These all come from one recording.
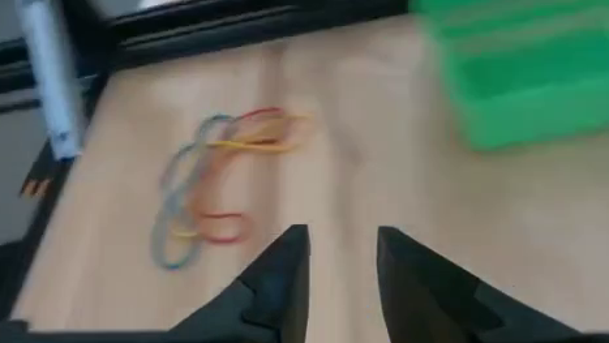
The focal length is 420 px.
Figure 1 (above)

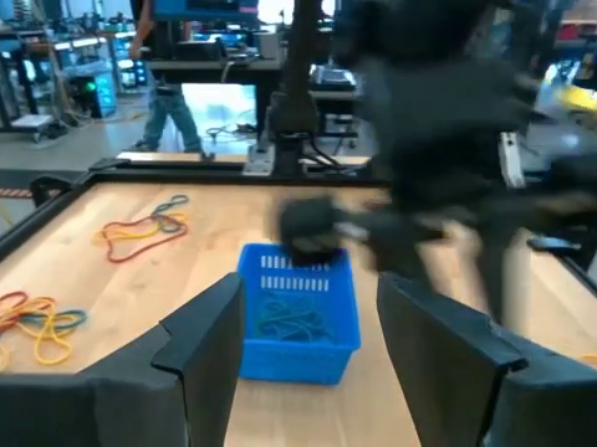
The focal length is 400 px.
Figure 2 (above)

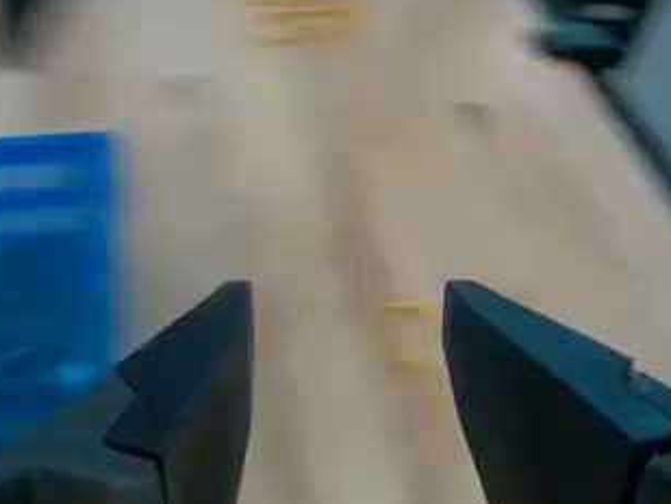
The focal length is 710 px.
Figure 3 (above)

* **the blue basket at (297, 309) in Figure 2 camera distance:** 427 mm
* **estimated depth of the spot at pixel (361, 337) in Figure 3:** 314 mm
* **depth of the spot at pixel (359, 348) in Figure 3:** 311 mm
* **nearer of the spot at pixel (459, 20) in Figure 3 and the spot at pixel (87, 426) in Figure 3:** the spot at pixel (87, 426) in Figure 3
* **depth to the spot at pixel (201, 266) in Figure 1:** 269 mm
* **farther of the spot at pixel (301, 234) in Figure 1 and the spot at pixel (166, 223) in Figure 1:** the spot at pixel (166, 223) in Figure 1
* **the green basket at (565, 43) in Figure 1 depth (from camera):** 311 mm
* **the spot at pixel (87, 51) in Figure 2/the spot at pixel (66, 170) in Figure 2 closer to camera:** the spot at pixel (66, 170) in Figure 2
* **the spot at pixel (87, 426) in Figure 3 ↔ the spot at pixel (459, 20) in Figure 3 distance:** 461 mm
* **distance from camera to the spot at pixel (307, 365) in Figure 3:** 303 mm
